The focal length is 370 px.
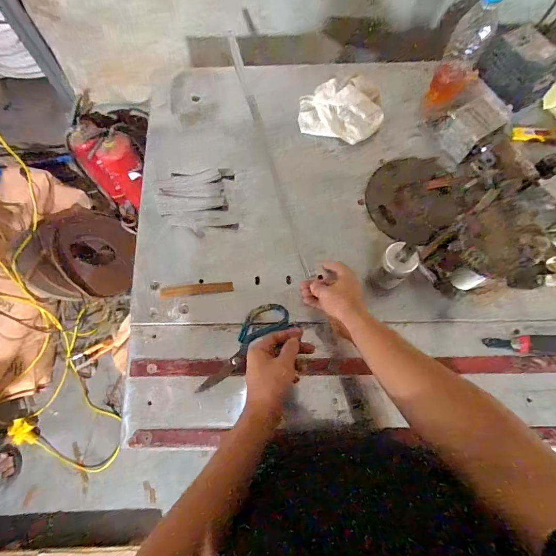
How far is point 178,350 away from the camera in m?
0.670

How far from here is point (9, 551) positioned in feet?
3.816

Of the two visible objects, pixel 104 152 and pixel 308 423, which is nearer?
pixel 308 423

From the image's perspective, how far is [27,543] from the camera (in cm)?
118.0

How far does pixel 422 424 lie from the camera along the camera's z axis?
1.399 feet

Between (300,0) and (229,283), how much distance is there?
90.8 cm

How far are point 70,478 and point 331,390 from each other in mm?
1365

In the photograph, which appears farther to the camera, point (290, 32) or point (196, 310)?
point (290, 32)

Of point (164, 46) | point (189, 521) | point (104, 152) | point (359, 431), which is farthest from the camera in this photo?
point (104, 152)

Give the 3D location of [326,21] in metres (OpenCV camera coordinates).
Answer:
(0.140, -0.756, 1.141)

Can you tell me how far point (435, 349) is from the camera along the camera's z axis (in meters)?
0.685

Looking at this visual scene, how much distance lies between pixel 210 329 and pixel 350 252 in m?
0.304

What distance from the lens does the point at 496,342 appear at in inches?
26.67

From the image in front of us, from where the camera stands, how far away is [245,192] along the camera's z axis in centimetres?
76.0

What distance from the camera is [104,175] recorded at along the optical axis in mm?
1346

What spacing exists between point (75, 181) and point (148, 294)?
1227mm

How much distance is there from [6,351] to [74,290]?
0.328 meters

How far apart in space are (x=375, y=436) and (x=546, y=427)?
40.1 centimetres

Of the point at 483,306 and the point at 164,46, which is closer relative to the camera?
the point at 483,306

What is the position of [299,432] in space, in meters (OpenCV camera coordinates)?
(0.027, 0.196, 0.459)

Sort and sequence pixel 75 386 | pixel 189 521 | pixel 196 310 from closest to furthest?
pixel 189 521 < pixel 196 310 < pixel 75 386

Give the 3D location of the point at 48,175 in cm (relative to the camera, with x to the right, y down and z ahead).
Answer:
(-98.0, -43.3, 156.7)

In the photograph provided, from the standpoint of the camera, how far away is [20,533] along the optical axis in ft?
3.875
